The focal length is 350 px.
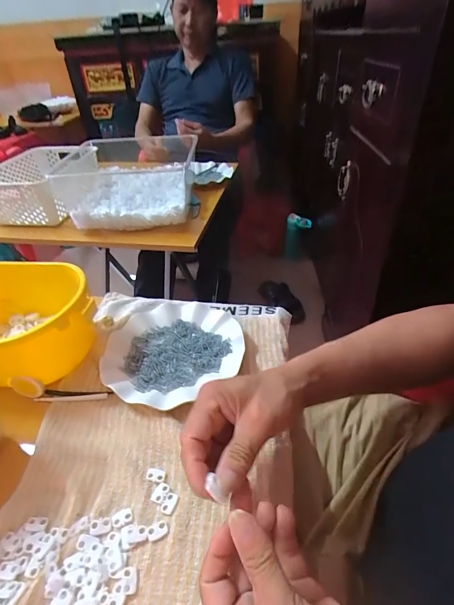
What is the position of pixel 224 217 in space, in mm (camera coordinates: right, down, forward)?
(-10, -423, 1725)

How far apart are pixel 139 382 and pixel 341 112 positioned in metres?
1.010

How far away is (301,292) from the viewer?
4.885 feet

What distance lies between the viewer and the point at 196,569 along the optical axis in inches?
11.43

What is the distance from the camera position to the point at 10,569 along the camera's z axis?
29.5cm

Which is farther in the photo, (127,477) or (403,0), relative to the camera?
(403,0)

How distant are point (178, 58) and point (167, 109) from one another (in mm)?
277

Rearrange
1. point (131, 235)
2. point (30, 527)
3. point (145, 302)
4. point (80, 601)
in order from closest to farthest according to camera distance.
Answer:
point (80, 601) < point (30, 527) < point (145, 302) < point (131, 235)

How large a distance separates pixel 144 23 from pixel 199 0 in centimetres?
43.8

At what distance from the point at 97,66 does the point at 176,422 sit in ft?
5.564

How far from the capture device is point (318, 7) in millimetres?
1593

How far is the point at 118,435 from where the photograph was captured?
39.0 cm

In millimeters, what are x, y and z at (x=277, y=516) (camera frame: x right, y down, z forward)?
(38, 159, 258)

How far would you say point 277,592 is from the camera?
0.205 m

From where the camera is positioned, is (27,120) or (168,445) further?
(27,120)

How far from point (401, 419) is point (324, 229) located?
1.460 metres

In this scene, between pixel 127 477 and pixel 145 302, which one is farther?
pixel 145 302

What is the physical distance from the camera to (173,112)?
158.0 cm

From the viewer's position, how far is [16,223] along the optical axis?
876 millimetres

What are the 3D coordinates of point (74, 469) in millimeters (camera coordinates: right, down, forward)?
(-158, 173, 361)

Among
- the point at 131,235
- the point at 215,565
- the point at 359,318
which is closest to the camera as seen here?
the point at 215,565

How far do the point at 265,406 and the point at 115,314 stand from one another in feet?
1.180

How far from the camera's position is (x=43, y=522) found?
32.3 cm
